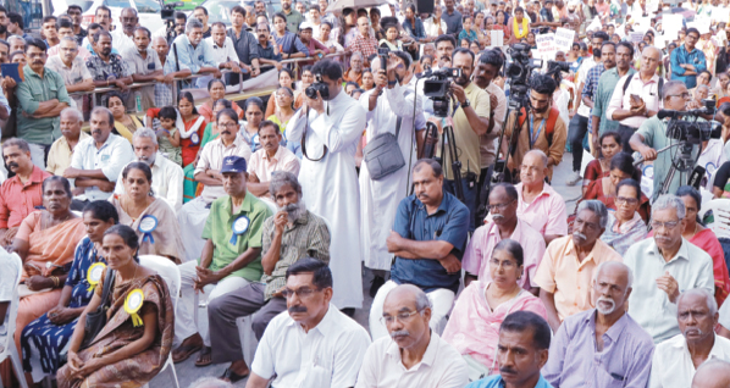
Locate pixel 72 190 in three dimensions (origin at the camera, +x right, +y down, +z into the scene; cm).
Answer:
(-221, -2, 603)

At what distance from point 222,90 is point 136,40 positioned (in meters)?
1.11

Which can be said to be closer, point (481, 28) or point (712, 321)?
point (712, 321)

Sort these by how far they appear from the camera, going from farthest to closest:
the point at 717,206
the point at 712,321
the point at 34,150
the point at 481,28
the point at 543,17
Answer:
1. the point at 543,17
2. the point at 481,28
3. the point at 34,150
4. the point at 717,206
5. the point at 712,321

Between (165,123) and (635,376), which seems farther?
(165,123)

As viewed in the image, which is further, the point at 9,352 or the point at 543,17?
the point at 543,17

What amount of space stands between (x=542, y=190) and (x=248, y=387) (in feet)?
7.39

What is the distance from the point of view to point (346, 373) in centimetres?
354

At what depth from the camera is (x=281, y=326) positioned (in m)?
3.67

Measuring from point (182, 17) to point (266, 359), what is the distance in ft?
26.9

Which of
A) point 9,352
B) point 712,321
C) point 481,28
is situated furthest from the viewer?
point 481,28

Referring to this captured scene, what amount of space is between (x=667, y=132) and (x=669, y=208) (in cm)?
146

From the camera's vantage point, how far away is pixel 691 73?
11.9 metres

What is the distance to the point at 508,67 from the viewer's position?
223 inches

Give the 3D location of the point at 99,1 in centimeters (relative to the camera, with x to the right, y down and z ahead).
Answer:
(-481, -348, 1442)

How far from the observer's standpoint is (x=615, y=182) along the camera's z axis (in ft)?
17.4

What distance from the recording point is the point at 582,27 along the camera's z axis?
65.1 ft

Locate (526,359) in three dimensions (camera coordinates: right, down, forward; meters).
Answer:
(0.61, 0.62, 3.03)

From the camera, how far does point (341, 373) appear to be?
3.54 m

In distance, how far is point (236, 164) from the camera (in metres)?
4.98

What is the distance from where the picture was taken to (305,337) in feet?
11.9

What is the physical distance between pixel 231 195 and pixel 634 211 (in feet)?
8.07

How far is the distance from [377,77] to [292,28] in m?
6.82
